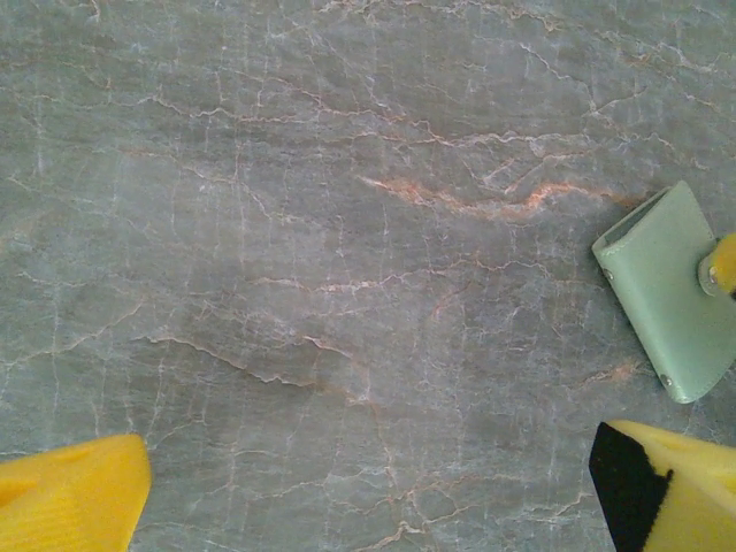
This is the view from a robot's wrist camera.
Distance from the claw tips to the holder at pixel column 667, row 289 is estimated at twenty-three centimetres.
